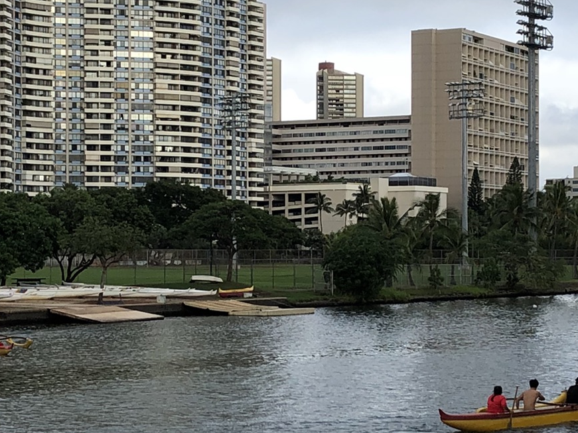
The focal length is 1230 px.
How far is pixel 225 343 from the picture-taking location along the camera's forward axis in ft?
228

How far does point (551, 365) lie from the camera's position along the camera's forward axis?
5794 cm

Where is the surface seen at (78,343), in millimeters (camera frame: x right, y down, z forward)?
(-11947, 7206, 69494)

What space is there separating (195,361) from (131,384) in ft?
31.6

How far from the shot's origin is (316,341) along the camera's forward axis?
232ft

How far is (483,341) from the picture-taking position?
233ft

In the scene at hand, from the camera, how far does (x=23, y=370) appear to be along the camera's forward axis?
181 ft

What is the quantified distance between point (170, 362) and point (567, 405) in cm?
2351

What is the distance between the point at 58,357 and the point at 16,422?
21.8 meters

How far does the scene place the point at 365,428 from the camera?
126 feet

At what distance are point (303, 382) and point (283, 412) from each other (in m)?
8.57

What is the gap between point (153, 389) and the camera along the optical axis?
47436 millimetres

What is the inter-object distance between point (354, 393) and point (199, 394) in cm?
596

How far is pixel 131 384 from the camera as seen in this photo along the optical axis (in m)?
49.0

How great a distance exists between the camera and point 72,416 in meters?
40.3

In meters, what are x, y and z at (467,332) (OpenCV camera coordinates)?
(11.28, 7.35, 77.59)

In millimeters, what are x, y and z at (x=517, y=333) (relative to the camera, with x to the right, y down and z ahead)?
(14375, 7387, 77117)
